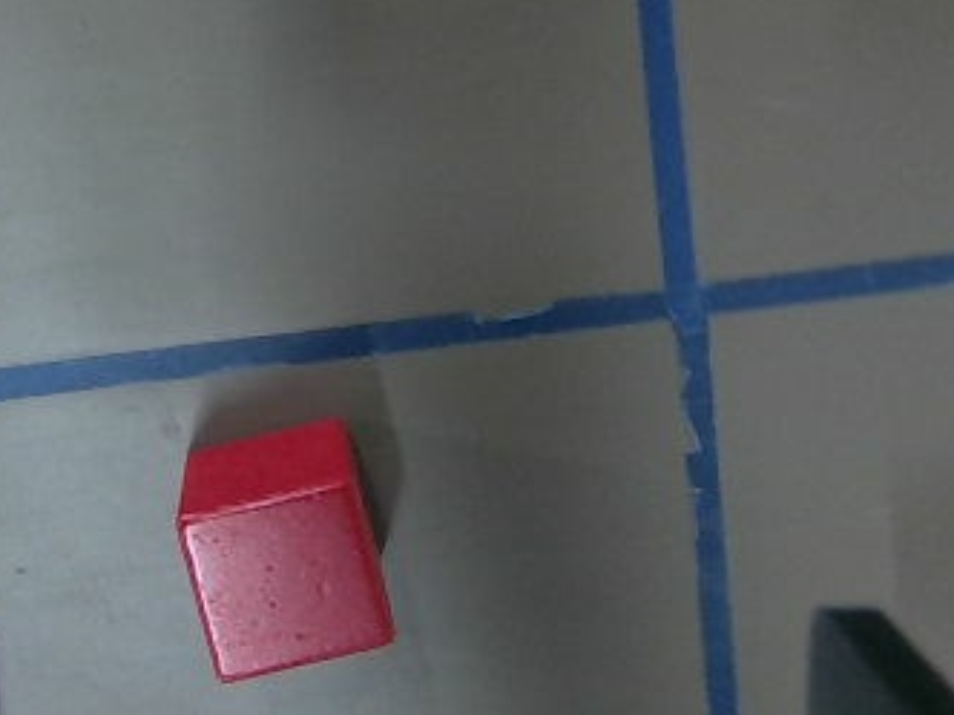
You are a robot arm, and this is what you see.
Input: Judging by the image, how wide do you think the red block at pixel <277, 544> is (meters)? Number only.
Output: 0.049
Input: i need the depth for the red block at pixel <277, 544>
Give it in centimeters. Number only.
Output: 35.3
